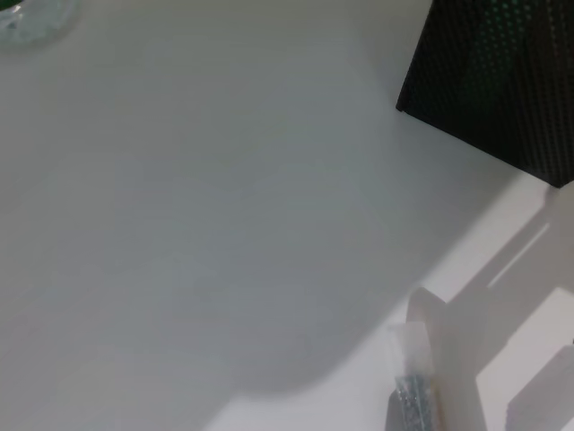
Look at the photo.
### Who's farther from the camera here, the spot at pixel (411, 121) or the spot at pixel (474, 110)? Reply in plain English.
Of the two, the spot at pixel (411, 121) and the spot at pixel (474, 110), the farther is the spot at pixel (411, 121).

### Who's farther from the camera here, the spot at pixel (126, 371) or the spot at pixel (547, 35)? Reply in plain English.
Of the two, the spot at pixel (126, 371) and the spot at pixel (547, 35), the farther is the spot at pixel (126, 371).

